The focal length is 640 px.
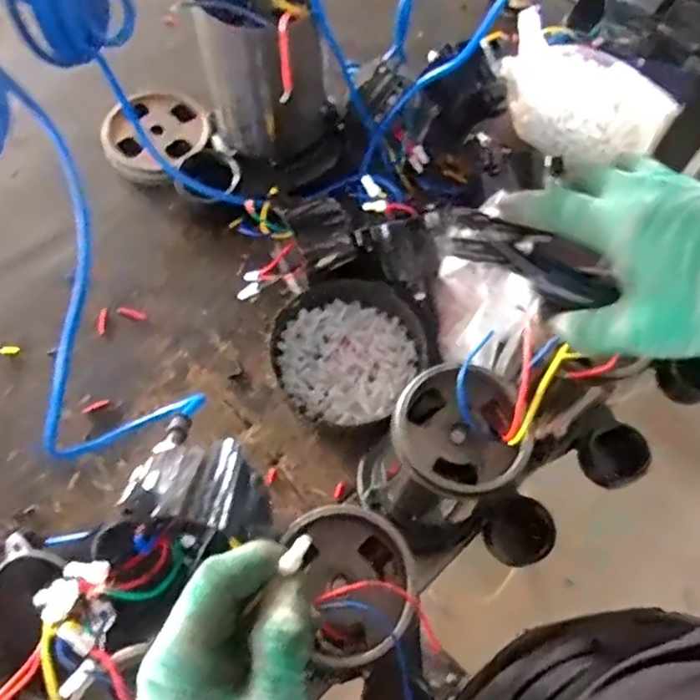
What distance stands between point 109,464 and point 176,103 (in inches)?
16.15

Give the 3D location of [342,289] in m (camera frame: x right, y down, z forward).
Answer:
(-0.007, -0.059, 0.620)

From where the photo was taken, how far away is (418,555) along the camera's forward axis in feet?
1.783

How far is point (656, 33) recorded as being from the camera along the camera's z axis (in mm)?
763

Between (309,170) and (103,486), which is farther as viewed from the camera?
(309,170)

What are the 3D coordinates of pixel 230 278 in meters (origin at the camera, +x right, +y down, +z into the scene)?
(-0.123, -0.074, 0.661)

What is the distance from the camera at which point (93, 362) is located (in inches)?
24.18

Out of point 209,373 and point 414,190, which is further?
point 414,190

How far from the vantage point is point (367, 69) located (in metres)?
0.672

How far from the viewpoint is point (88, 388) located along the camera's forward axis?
0.600 metres

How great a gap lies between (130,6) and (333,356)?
340 millimetres

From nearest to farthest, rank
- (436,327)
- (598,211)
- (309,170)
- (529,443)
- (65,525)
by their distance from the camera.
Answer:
(598,211) < (529,443) < (65,525) < (436,327) < (309,170)

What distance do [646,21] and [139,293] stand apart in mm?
665

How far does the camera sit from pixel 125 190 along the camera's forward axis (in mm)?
694

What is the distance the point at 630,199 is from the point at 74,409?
0.489 m

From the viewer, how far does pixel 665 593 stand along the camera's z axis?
3.876 feet

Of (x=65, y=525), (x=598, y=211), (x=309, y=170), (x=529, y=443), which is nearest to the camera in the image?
(x=598, y=211)

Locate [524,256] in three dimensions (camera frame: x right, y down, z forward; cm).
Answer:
(10.5, -5.6, 38.5)

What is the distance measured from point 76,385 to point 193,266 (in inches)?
6.56

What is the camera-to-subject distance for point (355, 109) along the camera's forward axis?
0.675 m

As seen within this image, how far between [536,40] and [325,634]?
67.4 centimetres

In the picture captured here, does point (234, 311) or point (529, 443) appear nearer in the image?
point (529, 443)

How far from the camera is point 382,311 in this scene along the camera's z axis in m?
0.629
